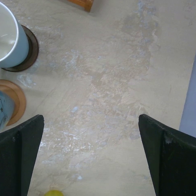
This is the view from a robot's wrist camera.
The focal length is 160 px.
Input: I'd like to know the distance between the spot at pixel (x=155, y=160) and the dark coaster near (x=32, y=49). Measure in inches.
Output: about 11.3 in
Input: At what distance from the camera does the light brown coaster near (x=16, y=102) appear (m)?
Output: about 0.301 m
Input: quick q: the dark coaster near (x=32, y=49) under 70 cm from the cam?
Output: yes
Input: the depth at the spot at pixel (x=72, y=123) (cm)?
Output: about 33.2 cm
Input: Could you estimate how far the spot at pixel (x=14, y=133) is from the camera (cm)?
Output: about 9.5 cm
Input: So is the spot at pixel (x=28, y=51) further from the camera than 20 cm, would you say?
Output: yes
